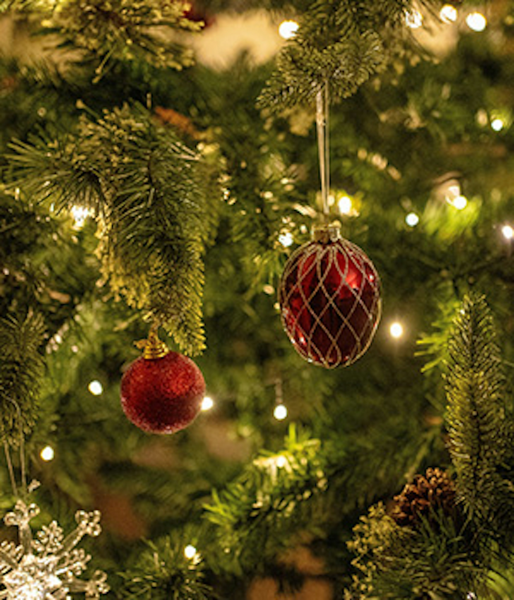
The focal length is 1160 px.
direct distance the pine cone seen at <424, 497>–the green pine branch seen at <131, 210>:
31 centimetres
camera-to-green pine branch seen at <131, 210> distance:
74 centimetres
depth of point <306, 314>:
76 centimetres
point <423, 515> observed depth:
84 centimetres
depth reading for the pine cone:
86 centimetres
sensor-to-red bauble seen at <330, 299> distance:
75 centimetres
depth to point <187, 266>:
75 centimetres
